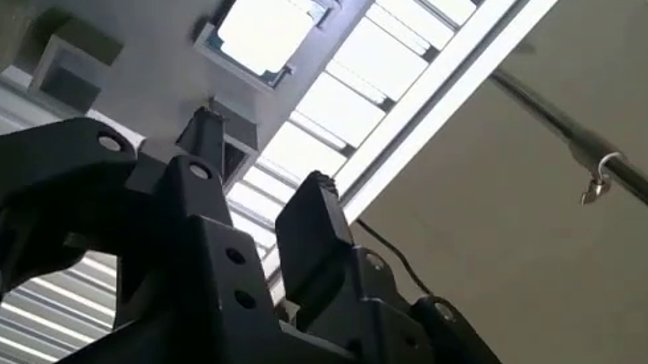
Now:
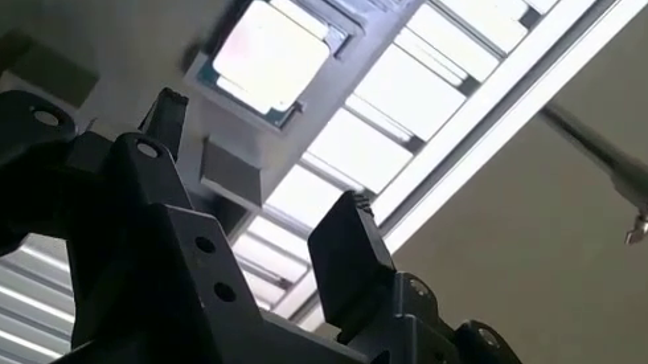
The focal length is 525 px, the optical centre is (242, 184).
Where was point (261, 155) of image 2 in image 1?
[257, 112]
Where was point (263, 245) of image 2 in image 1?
[257, 193]
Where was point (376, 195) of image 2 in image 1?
[354, 150]
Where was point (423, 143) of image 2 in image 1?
[394, 104]
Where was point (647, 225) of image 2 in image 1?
[599, 188]
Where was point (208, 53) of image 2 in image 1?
[214, 24]
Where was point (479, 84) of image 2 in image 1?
[438, 52]
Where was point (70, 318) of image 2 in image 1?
[91, 261]
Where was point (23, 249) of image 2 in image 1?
hidden
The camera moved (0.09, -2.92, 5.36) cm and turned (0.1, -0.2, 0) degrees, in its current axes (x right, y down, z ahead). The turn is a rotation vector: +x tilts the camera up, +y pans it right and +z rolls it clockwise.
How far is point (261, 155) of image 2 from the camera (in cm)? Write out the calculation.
Match in image 1: (257, 112)
Lens distortion: small
Corrected for the turn = (257, 112) rotated by (-0.1, 0.2, 0) degrees = (259, 113)
Shift in y = 113 − 155 = -42 px
Pixels from centre = 113 − 184 = -71 px
Depth = (focal length × move down − pixels from centre × move ahead) ÷ shift = (525 × (-2.92) − (-71) × 5.36) ÷ (-42) = (-1533 − (-380.56)) ÷ (-42) = -1152.44 ÷ (-42) = 27.4 cm
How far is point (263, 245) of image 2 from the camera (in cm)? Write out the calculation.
Match in image 1: (257, 193)
Lens distortion: small
Corrected for the turn = (257, 193) rotated by (-0.1, 0.2, 0) degrees = (259, 194)
Shift in y = 194 − 245 = -51 px
Pixels from centre = 194 − 184 = 10 px
Depth = (focal length × move down − pixels from centre × move ahead) ÷ shift = (525 × (-2.92) − 10 × 5.36) ÷ (-51) = (-1533 − 53.6) ÷ (-51) = -1586.6 ÷ (-51) = 31.1 cm
